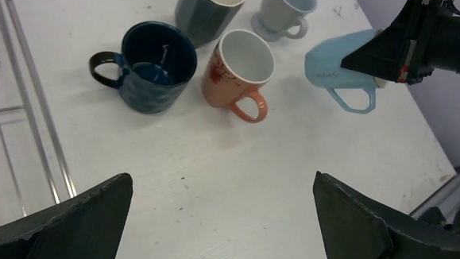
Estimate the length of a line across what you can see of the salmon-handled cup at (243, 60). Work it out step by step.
True size ≈ 11.1 cm
Opposite edges: (231, 110), (251, 32)
Apparent size = √((251 - 231)² + (110 - 32)²) = 81 px
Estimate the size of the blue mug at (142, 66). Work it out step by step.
True size ≈ 10.8 cm
Opposite edges: (120, 95), (173, 27)
Apparent size = √((173 - 120)² + (95 - 27)²) = 86 px
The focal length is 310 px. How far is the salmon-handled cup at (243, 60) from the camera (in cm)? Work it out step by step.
Depth = focal length · true size / apparent size = 310 · 11.1 / 81 = 42.5 cm
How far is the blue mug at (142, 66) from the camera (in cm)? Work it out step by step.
Depth = focal length · true size / apparent size = 310 · 10.8 / 86 = 38.9 cm
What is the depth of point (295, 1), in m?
0.528
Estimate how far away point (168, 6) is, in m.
0.493
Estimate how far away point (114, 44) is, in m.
0.429
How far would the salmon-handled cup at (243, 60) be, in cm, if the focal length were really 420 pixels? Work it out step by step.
Depth = focal length · true size / apparent size = 420 · 11.1 / 81 = 57.6 cm
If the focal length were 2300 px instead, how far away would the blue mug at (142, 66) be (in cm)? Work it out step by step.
Depth = focal length · true size / apparent size = 2300 · 10.8 / 86 = 288.8 cm
